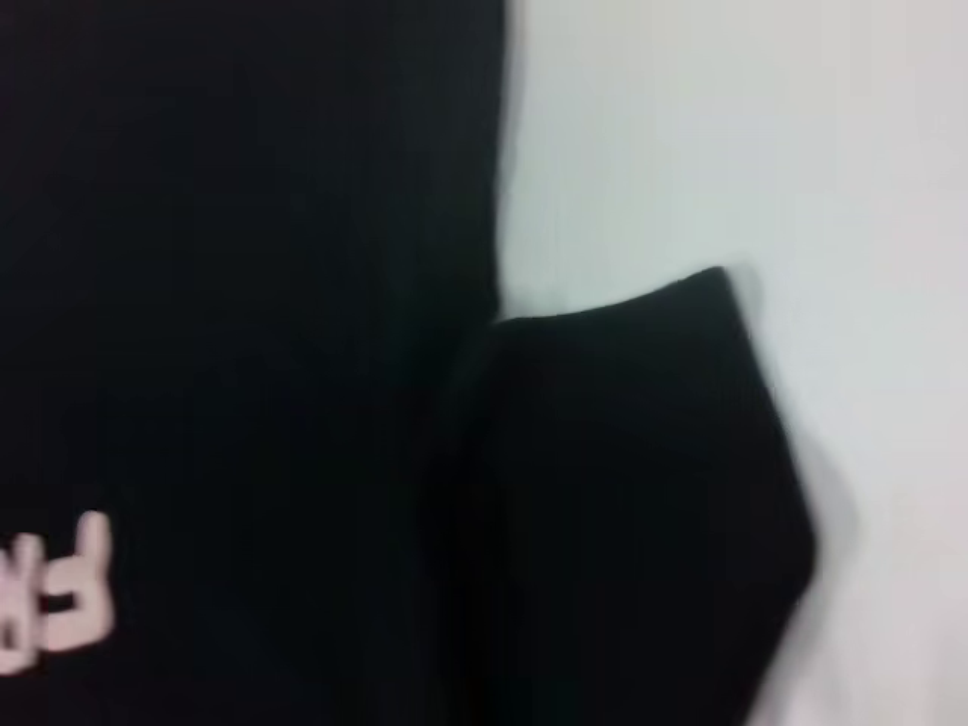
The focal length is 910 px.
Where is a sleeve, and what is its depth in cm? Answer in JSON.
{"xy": [636, 484], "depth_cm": 24.1}
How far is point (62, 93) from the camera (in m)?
0.436
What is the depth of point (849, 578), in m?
0.212
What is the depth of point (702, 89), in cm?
26.9
